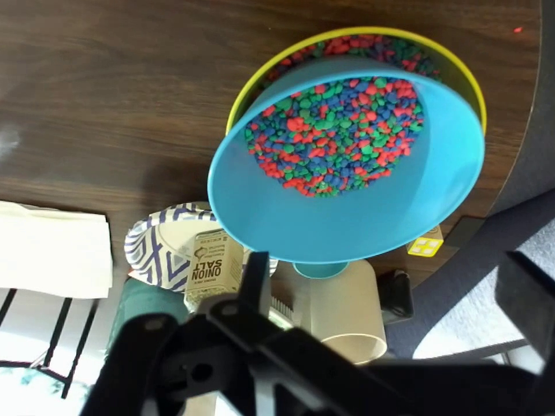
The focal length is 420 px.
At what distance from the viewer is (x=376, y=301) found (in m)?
0.484

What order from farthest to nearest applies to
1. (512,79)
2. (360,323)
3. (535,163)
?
(535,163), (360,323), (512,79)

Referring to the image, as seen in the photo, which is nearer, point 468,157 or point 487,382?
point 487,382

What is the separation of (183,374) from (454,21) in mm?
282

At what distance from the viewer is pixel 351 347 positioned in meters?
0.500

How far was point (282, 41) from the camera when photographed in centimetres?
30.1

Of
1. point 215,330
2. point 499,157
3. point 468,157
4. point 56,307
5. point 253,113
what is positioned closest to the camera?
point 215,330

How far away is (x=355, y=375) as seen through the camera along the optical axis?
0.081 meters

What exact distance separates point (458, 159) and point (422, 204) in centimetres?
5.3

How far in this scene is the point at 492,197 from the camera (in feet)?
1.355

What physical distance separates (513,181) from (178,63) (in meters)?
0.710

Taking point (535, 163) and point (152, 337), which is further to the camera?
point (535, 163)

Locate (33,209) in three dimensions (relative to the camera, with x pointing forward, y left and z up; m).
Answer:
(0.446, 0.245, -0.002)

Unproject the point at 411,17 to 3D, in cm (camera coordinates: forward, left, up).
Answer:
(28.3, -9.1, 12.9)

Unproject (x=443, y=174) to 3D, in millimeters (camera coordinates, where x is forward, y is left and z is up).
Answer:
(302, -121, 24)

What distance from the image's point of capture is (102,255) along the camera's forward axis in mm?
498

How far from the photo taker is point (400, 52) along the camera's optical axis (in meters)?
0.254

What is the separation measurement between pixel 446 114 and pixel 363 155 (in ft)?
0.239

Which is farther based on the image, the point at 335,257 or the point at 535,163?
the point at 535,163

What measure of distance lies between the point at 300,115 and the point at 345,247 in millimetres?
124

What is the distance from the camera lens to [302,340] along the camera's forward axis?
93 millimetres

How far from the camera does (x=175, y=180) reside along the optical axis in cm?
41.0

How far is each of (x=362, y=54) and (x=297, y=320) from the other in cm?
37.3
